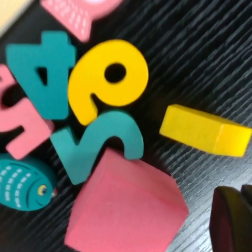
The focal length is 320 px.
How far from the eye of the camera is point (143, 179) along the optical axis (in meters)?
0.126

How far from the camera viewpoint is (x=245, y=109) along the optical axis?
0.146m

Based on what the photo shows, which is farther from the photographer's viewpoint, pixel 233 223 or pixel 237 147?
pixel 237 147

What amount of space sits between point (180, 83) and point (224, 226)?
67 millimetres

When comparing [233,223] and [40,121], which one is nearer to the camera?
[233,223]

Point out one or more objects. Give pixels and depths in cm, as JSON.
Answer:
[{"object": "pink block", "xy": [125, 210], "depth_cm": 11.8}, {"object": "small flat yellow pentagon", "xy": [207, 130], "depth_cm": 12.0}, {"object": "teal number", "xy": [98, 144], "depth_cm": 13.8}, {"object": "yellow number", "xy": [106, 79], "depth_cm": 14.1}, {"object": "teal fish", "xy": [6, 176], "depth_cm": 13.8}]

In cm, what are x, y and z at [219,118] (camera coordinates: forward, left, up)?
(13.6, -3.9, 0.3)

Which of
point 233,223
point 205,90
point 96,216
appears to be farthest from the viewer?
point 205,90

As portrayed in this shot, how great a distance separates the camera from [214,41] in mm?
141

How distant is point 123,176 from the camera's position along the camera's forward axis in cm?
11.9

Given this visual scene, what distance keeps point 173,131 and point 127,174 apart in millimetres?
25

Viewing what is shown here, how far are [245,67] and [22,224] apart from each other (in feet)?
0.426

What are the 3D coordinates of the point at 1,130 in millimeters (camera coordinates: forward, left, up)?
(137, 54, -2)

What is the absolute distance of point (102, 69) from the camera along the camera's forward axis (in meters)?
0.134

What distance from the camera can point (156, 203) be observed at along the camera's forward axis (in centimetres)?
11.8

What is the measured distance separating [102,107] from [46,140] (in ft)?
0.099

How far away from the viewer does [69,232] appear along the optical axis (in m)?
0.121

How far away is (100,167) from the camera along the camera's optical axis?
12.9 cm
